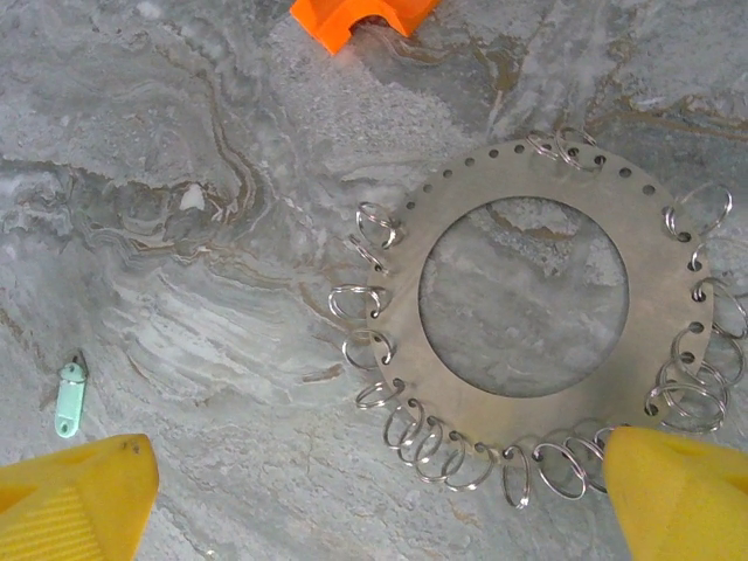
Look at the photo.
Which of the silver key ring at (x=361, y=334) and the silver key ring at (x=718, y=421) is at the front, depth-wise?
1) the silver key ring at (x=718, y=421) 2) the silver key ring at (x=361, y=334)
1
